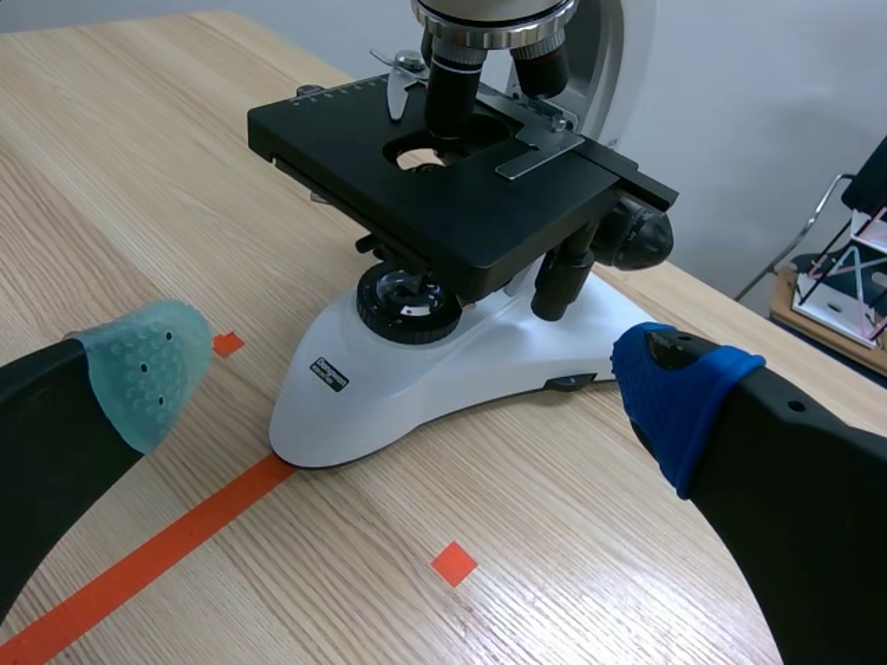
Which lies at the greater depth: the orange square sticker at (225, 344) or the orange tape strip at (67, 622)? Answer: the orange square sticker
